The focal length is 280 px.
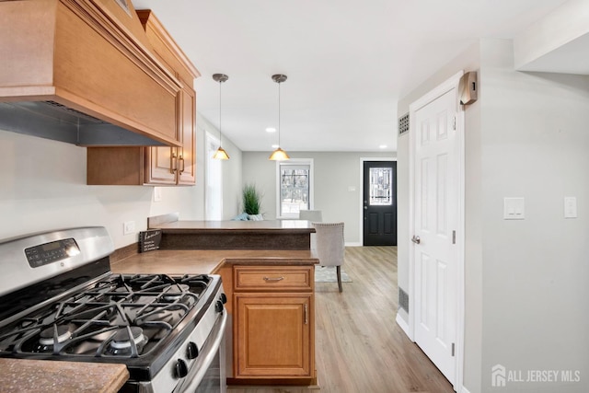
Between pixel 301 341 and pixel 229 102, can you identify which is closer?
pixel 301 341

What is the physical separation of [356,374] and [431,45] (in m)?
2.29

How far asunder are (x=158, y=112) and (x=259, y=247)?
1189 mm

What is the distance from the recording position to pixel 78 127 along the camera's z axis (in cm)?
139

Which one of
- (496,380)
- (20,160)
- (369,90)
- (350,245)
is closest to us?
(20,160)

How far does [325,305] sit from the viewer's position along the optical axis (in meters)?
3.26

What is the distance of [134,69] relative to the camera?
104 cm

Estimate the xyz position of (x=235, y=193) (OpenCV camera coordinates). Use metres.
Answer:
(-1.21, -0.06, 5.78)

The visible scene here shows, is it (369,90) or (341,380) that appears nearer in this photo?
(341,380)

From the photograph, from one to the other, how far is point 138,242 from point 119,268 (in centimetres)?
35

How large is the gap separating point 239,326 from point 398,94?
2.43 m

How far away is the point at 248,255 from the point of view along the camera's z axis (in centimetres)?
189

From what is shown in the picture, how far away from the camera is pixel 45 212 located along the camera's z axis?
4.07 ft

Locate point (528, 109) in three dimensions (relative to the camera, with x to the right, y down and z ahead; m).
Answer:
(1.38, -0.51, 1.68)

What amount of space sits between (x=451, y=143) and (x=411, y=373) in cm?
167

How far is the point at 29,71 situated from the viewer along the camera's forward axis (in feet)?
2.29

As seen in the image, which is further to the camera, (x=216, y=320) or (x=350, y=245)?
(x=350, y=245)

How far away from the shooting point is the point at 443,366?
2043 millimetres

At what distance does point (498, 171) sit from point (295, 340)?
1607 mm

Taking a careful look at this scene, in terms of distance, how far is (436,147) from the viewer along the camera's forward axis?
2143 millimetres

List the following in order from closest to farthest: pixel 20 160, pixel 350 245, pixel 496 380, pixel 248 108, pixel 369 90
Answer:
1. pixel 20 160
2. pixel 496 380
3. pixel 369 90
4. pixel 248 108
5. pixel 350 245

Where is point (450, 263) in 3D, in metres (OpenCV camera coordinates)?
(1.07, 0.46, 1.95)

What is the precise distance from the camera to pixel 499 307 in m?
1.68
